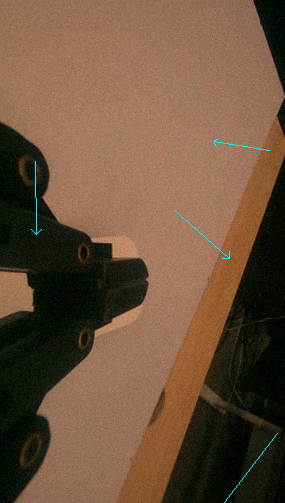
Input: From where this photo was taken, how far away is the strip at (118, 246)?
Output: Approximately 183 millimetres
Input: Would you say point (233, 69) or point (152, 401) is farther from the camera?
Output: Point (233, 69)
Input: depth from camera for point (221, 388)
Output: Approximately 1547 millimetres
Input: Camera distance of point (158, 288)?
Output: Approximately 254 millimetres
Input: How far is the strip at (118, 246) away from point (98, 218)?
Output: Approximately 40 millimetres
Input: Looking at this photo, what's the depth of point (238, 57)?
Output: Approximately 360 millimetres
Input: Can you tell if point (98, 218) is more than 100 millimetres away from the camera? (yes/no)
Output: Yes
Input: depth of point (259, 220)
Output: Approximately 442 millimetres
